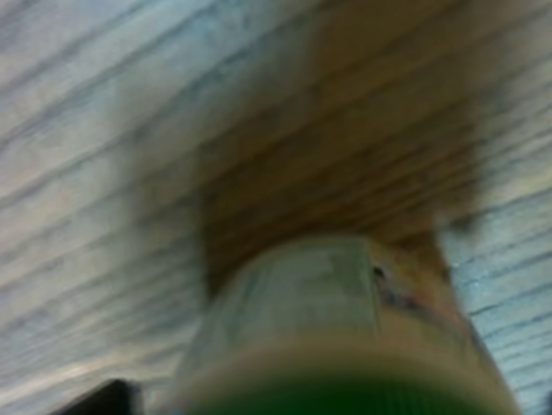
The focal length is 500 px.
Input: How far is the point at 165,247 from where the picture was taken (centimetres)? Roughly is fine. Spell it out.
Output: Twelve centimetres.
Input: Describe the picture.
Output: A blurry close-up shows a rounded, labelled container with a green top at the bottom of the view, casting a dark shadow on a wood-grain surface.
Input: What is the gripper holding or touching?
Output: It's too blurry to be sure, but a rounded container with a green top is right in front of the gripper and may be in its grasp.
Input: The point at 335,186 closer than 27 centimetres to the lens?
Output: Yes.
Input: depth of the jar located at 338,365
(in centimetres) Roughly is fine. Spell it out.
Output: Seven centimetres.
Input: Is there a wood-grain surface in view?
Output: Yes, with visible grain lines.
